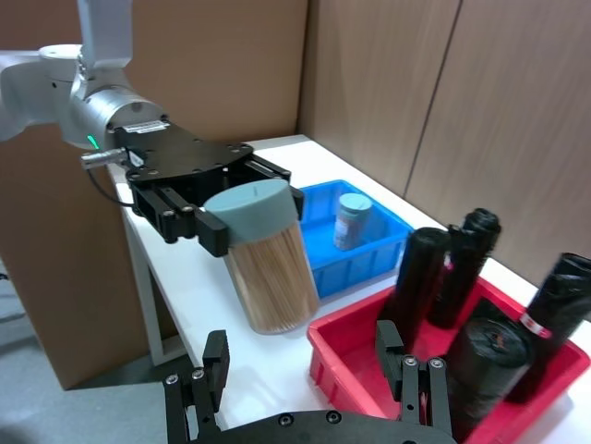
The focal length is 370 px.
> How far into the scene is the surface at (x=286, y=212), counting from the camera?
About 0.192 metres.
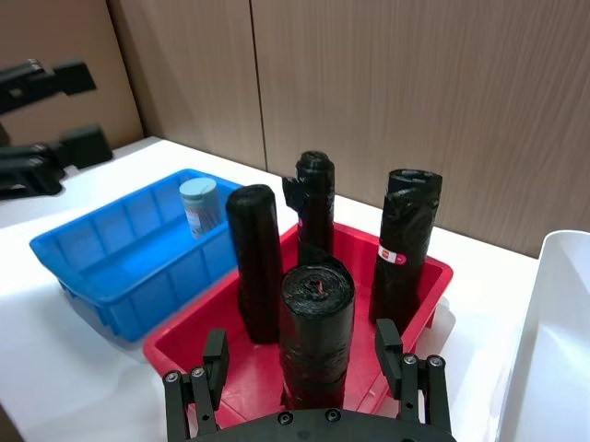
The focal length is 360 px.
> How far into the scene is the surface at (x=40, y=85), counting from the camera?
About 0.211 metres.
